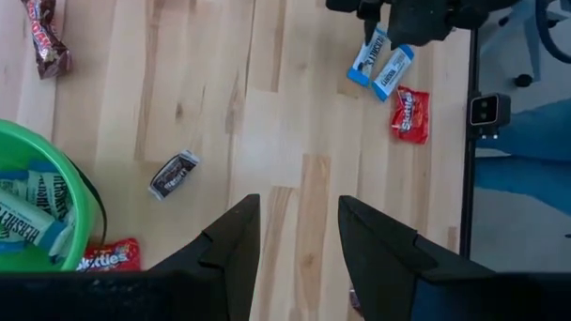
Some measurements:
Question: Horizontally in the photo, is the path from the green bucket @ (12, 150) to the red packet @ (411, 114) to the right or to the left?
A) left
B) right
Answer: B) right

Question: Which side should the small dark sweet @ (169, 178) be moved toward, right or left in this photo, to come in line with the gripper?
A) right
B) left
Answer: A) right

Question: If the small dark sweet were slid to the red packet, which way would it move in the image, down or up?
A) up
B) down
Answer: A) up

